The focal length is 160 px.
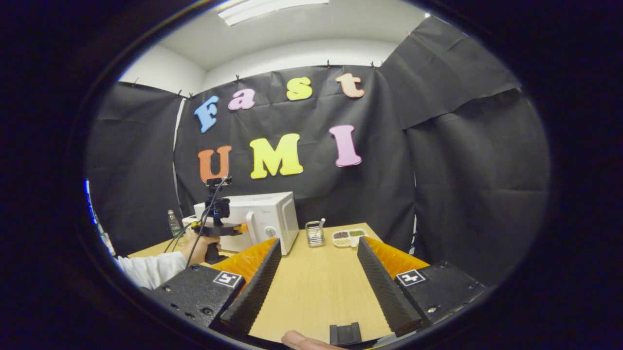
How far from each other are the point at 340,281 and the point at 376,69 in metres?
1.617

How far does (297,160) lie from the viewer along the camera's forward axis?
1018mm

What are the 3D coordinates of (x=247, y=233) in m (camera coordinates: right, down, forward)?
(-0.269, 0.253, 0.556)

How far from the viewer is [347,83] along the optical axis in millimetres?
985

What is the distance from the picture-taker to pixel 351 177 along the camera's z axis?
3.198 feet

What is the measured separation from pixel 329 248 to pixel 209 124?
4.304 feet

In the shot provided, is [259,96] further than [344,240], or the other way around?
[259,96]

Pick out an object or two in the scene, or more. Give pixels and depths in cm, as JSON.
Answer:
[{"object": "small rack", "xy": [315, 233], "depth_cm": 69.0}, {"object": "divided dish", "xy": [349, 237], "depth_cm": 65.6}]

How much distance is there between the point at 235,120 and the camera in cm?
103.2

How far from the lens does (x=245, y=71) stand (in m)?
1.030

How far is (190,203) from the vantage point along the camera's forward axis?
3.228 ft

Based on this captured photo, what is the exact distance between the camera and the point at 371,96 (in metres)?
0.944

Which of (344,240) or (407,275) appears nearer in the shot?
(407,275)

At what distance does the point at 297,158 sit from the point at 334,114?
1.433ft

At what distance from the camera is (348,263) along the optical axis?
17.88 inches

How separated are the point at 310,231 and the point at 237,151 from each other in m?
0.801

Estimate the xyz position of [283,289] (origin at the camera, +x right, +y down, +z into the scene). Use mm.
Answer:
(-88, 360, 329)

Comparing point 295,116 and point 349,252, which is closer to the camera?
point 349,252
